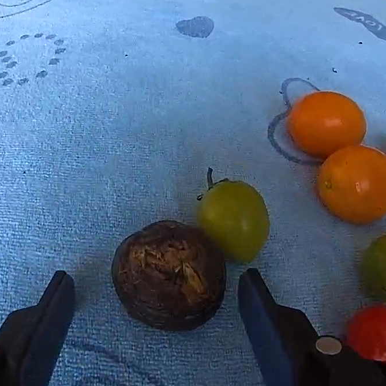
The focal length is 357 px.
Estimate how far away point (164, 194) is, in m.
0.159
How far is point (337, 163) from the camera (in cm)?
14.6
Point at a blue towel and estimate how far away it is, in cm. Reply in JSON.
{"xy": [21, 174], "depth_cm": 16.0}
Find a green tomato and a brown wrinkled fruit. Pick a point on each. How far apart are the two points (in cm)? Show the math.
Green tomato: pixel (234, 217), depth: about 12.8 cm
Brown wrinkled fruit: pixel (168, 275), depth: about 11.2 cm
Difference across the image: about 3.0 cm
Depth difference = 12.8 - 11.2 = 1.6 cm
Total distance = sqrt(difference across the image^2 + depth difference^2) = sqrt(3.0^2 + 1.6^2) = 3.4 cm
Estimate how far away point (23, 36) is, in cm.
24.3
